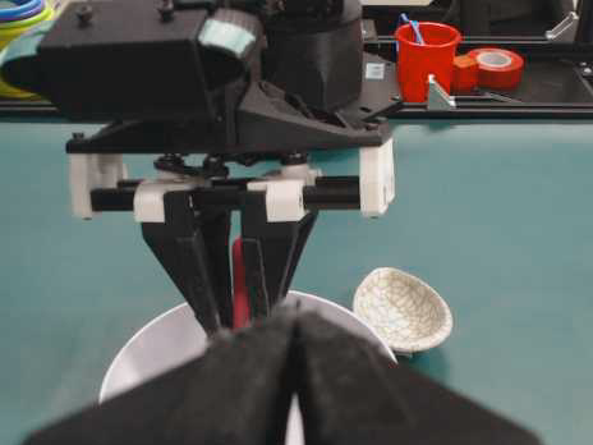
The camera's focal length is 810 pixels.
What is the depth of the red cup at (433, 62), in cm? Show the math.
Real span: about 5.1 cm
Edge pixels: (398, 62), (453, 62)
Apparent span = 453 - 398 = 55 px
Distance from the camera = focal length * real span / apparent span = 810 * 5.1 / 55 = 75.1 cm
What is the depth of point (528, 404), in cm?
46.7
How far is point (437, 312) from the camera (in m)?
0.496
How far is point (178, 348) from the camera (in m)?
0.461
